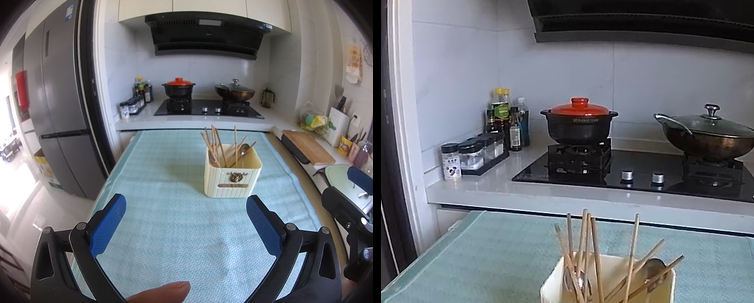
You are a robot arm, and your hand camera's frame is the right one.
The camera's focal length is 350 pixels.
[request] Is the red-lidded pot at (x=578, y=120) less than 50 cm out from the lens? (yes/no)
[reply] no
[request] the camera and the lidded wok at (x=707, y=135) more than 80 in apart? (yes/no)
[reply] no
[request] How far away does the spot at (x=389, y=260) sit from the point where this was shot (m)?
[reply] 1.041 m
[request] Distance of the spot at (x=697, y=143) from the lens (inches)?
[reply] 37.7 in
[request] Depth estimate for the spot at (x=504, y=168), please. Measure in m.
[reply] 1.145 m
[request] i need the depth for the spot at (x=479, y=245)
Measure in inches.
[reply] 30.1 in
